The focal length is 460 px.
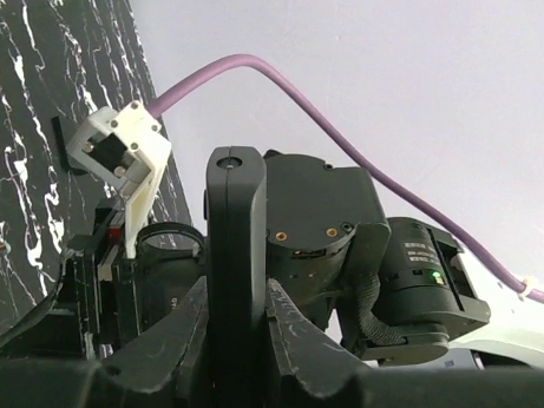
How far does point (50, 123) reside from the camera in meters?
0.447

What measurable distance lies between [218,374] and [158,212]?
22.88 inches

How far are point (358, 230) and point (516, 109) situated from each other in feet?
2.346

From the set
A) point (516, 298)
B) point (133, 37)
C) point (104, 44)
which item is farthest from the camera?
point (133, 37)

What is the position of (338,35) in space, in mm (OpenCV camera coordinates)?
(116, -296, 836)

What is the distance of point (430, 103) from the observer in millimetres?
815

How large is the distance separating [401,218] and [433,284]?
4.8 centimetres

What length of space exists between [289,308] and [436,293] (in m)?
0.170

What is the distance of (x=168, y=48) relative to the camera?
0.879 m

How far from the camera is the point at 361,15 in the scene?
0.830 metres

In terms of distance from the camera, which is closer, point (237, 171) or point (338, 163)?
point (237, 171)

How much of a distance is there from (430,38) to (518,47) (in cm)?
14.1

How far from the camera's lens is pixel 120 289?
224mm

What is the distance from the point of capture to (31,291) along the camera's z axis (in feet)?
1.145

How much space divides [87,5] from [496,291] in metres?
0.612

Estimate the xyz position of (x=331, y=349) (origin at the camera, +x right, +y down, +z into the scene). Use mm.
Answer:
(11, 28, 87)

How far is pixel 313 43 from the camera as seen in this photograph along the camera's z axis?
0.842m

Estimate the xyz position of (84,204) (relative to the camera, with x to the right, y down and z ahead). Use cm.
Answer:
(-19.5, 0.1, 46.6)

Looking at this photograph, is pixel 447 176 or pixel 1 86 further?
pixel 447 176

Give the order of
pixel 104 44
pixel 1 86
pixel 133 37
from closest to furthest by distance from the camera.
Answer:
pixel 1 86
pixel 104 44
pixel 133 37

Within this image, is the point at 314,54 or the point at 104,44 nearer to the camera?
the point at 104,44

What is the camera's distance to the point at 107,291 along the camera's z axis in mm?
229

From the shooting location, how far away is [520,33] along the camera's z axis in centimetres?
79.2
